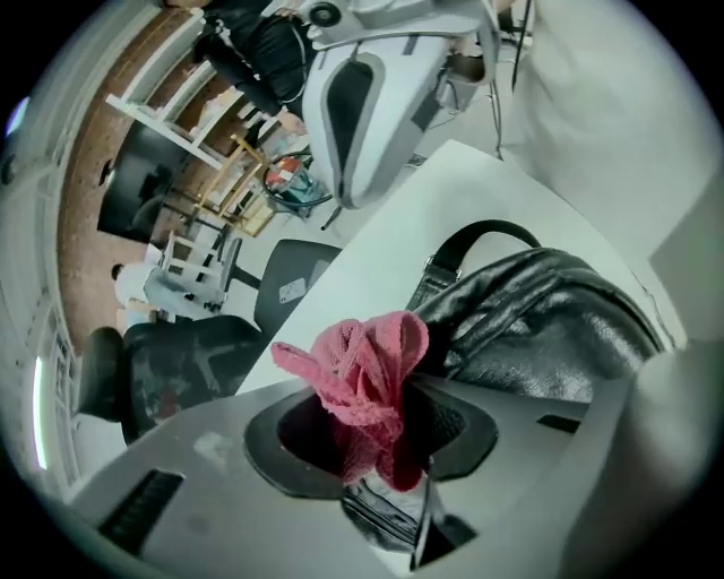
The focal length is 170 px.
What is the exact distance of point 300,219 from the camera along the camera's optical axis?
1.431m

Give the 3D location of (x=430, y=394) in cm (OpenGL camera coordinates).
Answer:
(2.8, -4.7, -6.6)

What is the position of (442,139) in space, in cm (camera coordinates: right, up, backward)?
(62.2, 122.1, -106.9)

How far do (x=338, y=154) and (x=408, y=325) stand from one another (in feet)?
0.353

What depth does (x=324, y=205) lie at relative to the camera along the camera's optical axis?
4.443ft

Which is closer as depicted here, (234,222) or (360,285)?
(360,285)

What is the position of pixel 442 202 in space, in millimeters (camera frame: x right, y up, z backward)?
(97, 109, -195)

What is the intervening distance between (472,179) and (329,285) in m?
0.243

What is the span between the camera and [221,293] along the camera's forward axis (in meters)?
1.851

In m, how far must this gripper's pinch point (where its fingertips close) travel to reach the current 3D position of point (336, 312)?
0.126

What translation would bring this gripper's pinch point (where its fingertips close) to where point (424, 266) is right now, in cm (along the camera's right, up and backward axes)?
(5.8, 7.9, -8.0)

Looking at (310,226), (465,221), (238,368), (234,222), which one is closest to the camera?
(465,221)

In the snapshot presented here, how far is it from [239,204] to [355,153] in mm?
2527

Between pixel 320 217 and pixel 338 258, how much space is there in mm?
1284

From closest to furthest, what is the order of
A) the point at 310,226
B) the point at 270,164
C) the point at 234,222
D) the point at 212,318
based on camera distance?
the point at 212,318 < the point at 270,164 < the point at 310,226 < the point at 234,222

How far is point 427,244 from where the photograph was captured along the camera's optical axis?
0.640 feet

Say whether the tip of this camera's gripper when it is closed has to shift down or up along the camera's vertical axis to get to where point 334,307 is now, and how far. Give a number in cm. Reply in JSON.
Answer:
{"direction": "up", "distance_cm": 2.8}

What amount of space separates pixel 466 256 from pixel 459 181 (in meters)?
0.109

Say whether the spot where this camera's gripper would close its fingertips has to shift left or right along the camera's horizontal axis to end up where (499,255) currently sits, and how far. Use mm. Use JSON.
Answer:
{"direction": "right", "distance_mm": 138}

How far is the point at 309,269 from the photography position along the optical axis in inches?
26.90

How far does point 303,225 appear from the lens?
1.404 meters

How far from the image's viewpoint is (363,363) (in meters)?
0.080

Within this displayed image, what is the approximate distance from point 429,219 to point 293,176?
1281mm

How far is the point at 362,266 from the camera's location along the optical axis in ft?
0.728

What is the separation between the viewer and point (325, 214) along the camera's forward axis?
1.335 metres

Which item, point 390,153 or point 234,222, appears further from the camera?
point 234,222

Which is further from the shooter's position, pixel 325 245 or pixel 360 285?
pixel 325 245
